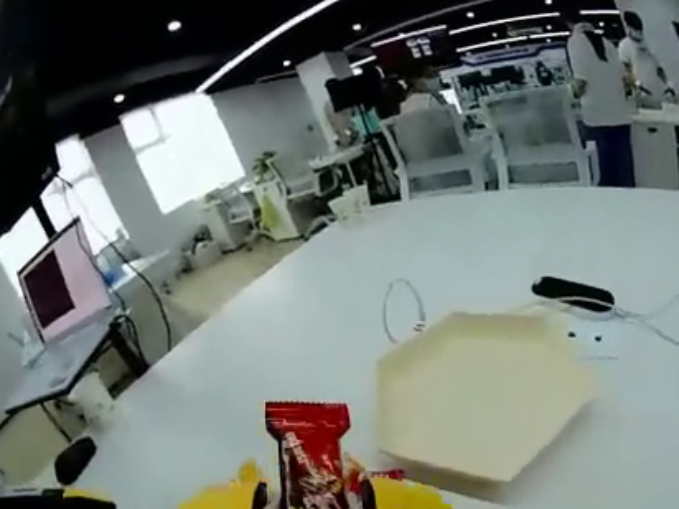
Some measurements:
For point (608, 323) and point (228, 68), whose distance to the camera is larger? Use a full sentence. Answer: Of point (608, 323) and point (228, 68), the camera is farther from point (228, 68).
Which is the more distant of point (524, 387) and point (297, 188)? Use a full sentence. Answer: Of point (524, 387) and point (297, 188), the more remote from the camera is point (297, 188).
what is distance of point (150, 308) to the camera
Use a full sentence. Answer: Point (150, 308) sits 7.6 ft from the camera.
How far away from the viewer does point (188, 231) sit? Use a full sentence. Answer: From the viewpoint of this photo, point (188, 231) is 15.9 ft away.
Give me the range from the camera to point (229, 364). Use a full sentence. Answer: Measured from the camera, point (229, 364) is 1.7 ft away.
